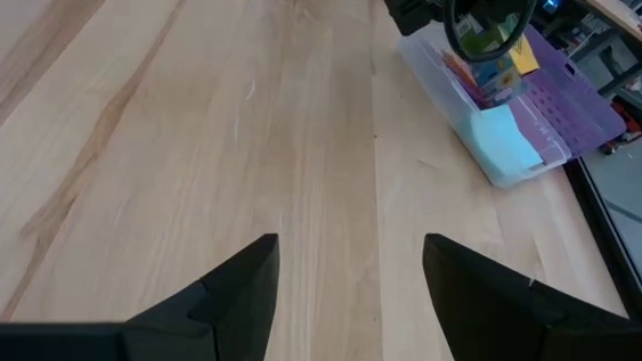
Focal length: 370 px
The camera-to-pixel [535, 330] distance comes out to 60 millimetres.
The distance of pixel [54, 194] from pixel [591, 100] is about 619 millimetres.
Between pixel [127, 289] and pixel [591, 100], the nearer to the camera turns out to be pixel [127, 289].
